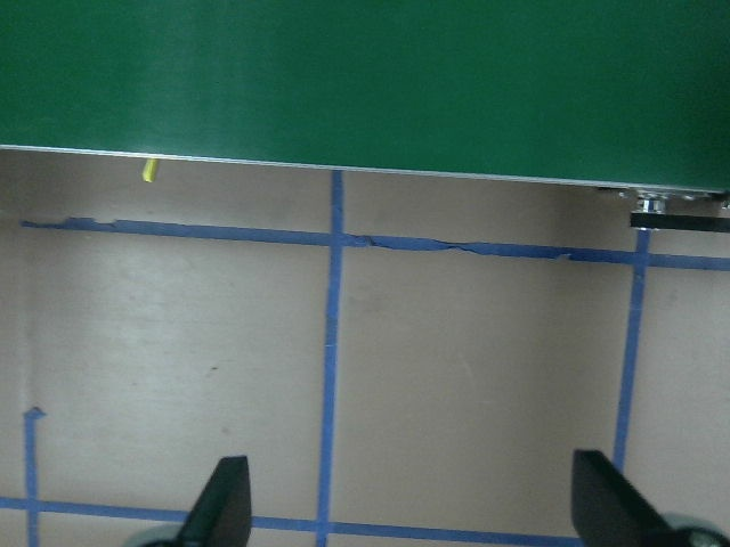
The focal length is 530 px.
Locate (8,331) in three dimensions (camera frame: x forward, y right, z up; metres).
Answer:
(0.428, -0.294, -0.048)

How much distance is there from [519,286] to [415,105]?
0.170 m

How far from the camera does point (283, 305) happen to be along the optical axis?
0.423m

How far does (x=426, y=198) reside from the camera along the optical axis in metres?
0.413

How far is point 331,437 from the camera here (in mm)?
435

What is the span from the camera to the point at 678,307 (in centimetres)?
42.0

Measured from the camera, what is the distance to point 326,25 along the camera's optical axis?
331mm

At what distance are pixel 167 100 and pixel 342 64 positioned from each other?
11.4cm

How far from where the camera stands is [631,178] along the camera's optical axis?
33.7 cm

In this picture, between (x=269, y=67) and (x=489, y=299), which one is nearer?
(x=269, y=67)

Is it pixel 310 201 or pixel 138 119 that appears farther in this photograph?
pixel 310 201

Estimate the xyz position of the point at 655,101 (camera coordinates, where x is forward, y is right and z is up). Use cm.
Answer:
(33.4, 18.1, 10.9)

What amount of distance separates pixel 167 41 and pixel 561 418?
0.402 m

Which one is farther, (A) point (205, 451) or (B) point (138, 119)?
(A) point (205, 451)

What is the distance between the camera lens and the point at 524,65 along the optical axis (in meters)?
0.332

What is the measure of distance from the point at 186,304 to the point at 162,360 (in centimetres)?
5.1

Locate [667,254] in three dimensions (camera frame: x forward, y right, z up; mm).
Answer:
(415, 235, 14)

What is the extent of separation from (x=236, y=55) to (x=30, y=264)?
24.6cm

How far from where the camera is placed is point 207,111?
33.6 centimetres

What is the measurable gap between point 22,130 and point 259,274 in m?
0.184

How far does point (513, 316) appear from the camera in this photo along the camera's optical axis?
42.2 centimetres
